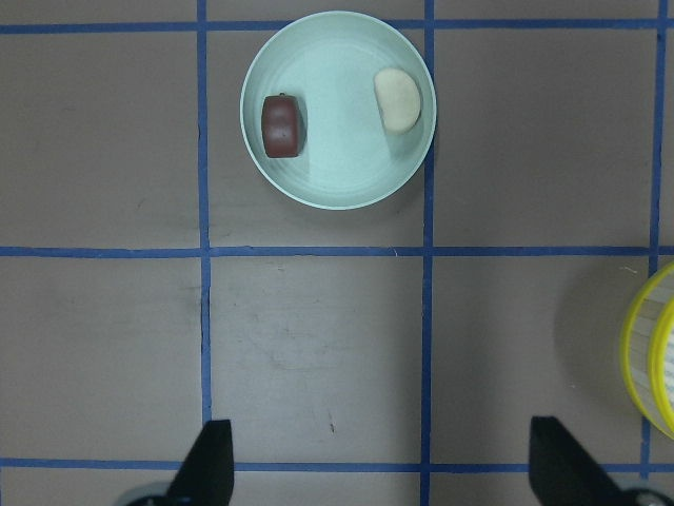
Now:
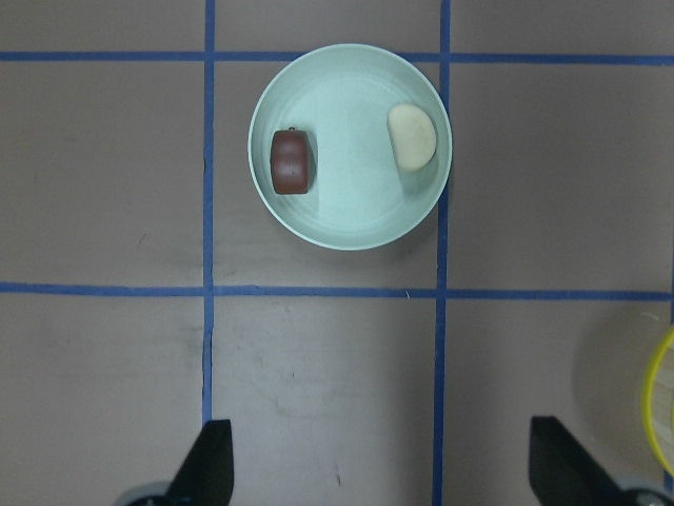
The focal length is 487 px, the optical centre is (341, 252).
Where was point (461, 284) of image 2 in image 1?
[447, 241]
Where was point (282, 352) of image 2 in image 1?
[277, 309]
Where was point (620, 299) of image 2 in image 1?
[599, 254]
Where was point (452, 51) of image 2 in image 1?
[436, 17]
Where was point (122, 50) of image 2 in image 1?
[118, 20]
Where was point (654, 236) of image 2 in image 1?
[631, 193]
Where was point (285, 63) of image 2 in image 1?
[275, 31]
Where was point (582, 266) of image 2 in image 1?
[563, 223]
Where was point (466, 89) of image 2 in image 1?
[449, 53]
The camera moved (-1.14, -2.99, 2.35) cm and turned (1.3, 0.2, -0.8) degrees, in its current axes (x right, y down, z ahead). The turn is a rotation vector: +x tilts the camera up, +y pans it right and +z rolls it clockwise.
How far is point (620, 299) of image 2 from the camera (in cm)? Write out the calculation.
Same point in image 1: (599, 254)
Lens distortion: small
Without the rotation = (599, 254) rotated by (-1.3, -0.2, 0.8) degrees = (597, 269)
Parallax in y = 269 - 299 = -30 px
Pixels from centre = 269 - 252 = 17 px
Depth = (focal length × move down - pixels from centre × move ahead) / parallax = (487 × (-2.99) - 17 × 2.35) / (-30) = (-1456.13 - 39.95) / (-30) = -1496.08 / (-30) = 49.9 cm
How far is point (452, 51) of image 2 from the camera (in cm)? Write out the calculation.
Same point in image 1: (436, 17)
Lens distortion: small
Without the rotation = (436, 17) rotated by (-1.3, -0.2, 0.8) degrees = (436, 32)
Parallax in y = 32 - 51 = -19 px
Pixels from centre = 32 - 252 = -220 px
Depth = (focal length × move down - pixels from centre × move ahead) / parallax = (487 × (-2.99) - (-220) × 2.35) / (-19) = (-1456.13 - (-517)) / (-19) = -939.13 / (-19) = 49.4 cm
